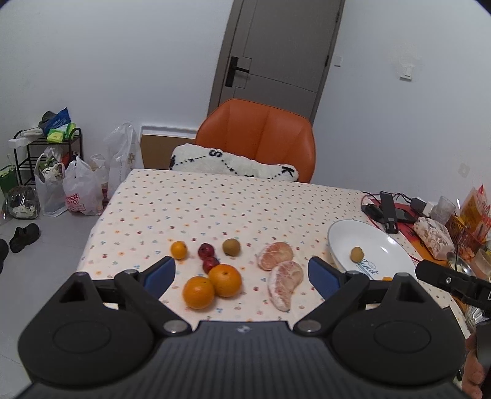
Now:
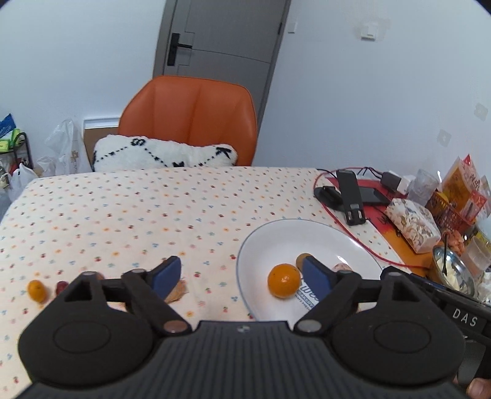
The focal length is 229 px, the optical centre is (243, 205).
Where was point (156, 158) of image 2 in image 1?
[231, 169]
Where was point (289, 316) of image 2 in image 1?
hidden
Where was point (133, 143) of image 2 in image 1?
[210, 153]
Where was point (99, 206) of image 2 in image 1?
[211, 198]
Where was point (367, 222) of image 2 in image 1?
[399, 232]
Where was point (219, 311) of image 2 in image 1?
hidden
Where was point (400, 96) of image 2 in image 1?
[430, 133]
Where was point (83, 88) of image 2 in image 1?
[143, 96]
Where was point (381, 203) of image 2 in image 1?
[410, 221]
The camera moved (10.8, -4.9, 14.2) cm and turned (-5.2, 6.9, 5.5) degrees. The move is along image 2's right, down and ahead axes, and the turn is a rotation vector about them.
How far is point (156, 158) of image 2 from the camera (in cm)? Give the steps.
In image 1: (231, 169)
Lens distortion: too large to triangulate
Depth by eye ≈ 65.0 cm
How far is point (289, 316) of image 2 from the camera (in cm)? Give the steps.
In image 1: hidden, so can't triangulate
Depth by eye ≈ 23.1 cm
